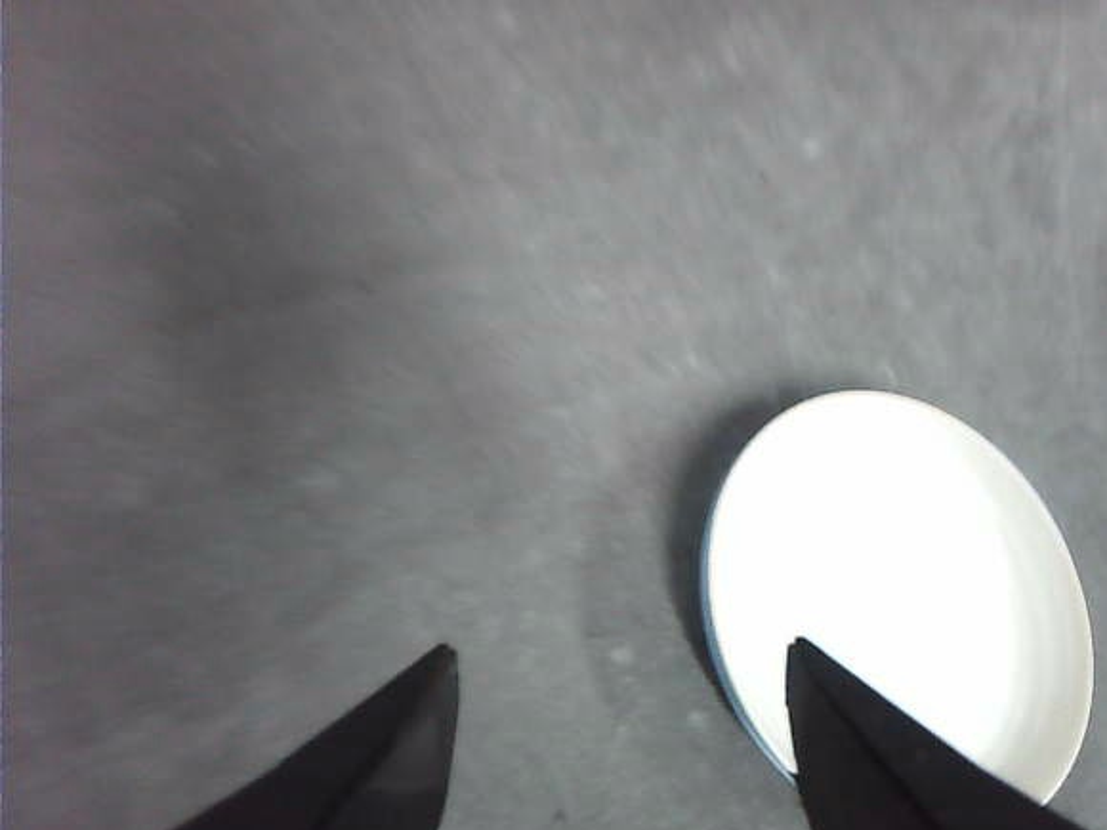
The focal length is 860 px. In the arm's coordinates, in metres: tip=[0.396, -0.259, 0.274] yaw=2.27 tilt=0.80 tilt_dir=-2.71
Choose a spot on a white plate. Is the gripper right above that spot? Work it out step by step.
White plate: pixel (875, 533)
Spot straight below the gripper: (464, 777)
Offset right in the picture ≈ 0.193 m
Offset up in the picture ≈ 0.116 m
Picture right, in the arm's axes = (cos(yaw), sin(yaw)) = (cos(2.27), sin(2.27)) = (-0.644, 0.765)
Picture up, in the arm's axes = (-sin(yaw), cos(yaw)) = (-0.765, -0.644)
Move = offset right × picture right + offset up × picture up = 0.193 × (-0.644, 0.765) + 0.116 × (-0.765, -0.644) = (-0.213, 0.073) m
New position = tip + move = (0.396, -0.259) + (-0.213, 0.073) = (0.183, -0.186) m
Length of the move = √((-0.213)² + 0.073²) = 0.225 m
Lined up (within 0.02 m)? 0.225 ≥ 0.02, so no
